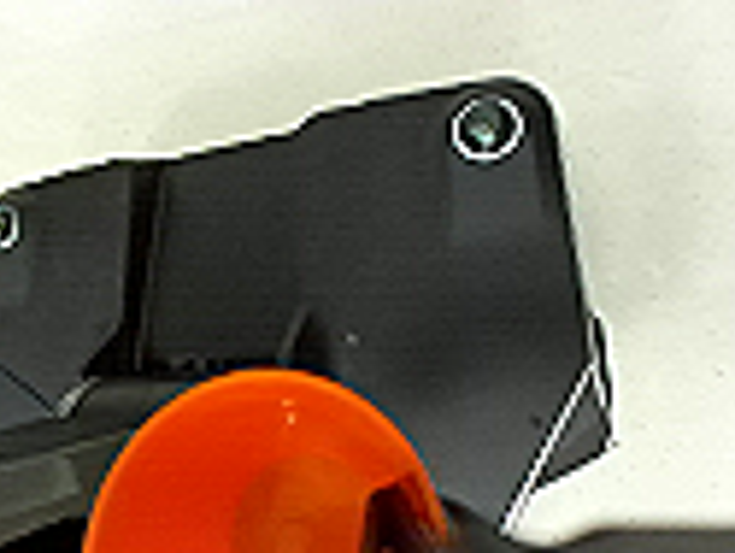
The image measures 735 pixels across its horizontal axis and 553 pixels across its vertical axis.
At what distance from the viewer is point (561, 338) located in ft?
1.300

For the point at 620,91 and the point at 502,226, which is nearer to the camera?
the point at 502,226

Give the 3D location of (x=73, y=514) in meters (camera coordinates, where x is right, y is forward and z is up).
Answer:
(-0.144, 0.249, -0.117)

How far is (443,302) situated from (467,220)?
0.069 metres

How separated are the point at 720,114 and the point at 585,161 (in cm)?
15.5

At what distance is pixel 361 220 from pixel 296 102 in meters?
0.404

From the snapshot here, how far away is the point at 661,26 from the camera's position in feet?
2.130

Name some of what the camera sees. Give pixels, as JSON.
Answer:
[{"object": "orange bowl", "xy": [261, 473]}]

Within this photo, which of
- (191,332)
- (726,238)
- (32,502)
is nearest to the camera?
(32,502)

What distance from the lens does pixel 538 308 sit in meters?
0.405

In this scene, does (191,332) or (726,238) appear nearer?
(191,332)

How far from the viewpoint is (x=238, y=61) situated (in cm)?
79.6

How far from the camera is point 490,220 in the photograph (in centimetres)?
42.8

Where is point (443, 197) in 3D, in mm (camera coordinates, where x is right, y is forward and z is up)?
(62, 443, 65)

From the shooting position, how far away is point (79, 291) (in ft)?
1.783

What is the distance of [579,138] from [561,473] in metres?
0.447

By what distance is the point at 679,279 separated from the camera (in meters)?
0.658

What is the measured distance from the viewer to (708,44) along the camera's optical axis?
65.0 cm
